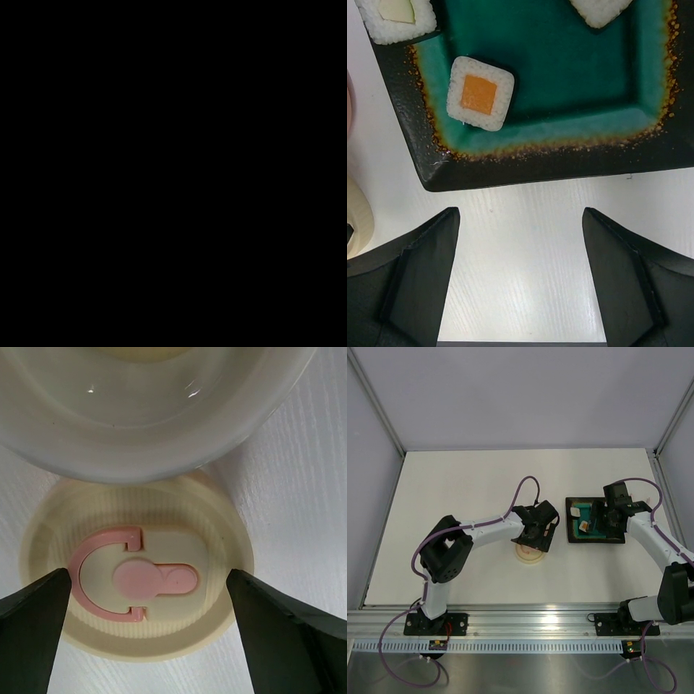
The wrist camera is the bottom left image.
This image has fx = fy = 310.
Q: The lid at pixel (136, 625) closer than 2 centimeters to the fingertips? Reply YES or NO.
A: NO
